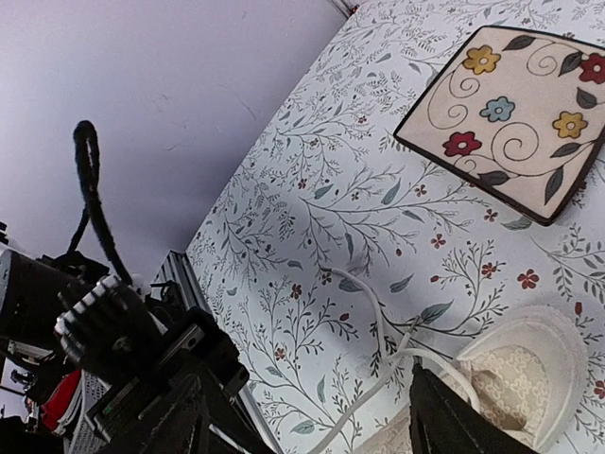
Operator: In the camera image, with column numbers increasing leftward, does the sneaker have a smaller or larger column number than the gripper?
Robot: smaller
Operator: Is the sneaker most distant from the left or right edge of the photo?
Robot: left
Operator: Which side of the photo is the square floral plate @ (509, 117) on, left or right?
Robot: right
